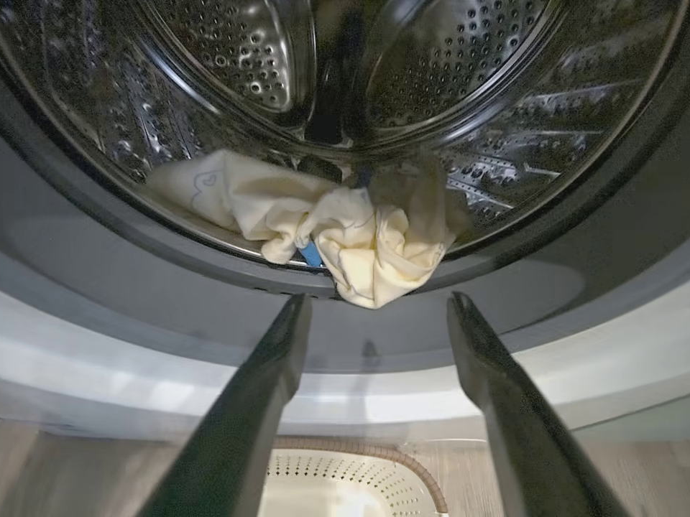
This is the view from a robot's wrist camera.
> Determine whether the point at (327, 317) is located at a distance greater than 40 cm from the camera. Reply YES or NO.
NO
> Guess how far the clothes seen at (368, 245) is from the lens. (Unit: cm)
21.7
> depth of the point at (180, 228)
(Unit: cm)
25.8
> How do the point at (555, 340) and the point at (219, 322) compare, which is closer to the camera?
point at (555, 340)
> Could you estimate how far the point at (343, 233) is from the camera in cm?
22.1
> i need the depth for the point at (92, 180)
(Unit: cm)
23.6
> What is the Euclidean distance between the point at (327, 317) and the clothes seen at (368, 245) in cm?
7.0
> Please report the distance between the lens and the point at (233, 289). (Unit: cm)
26.6
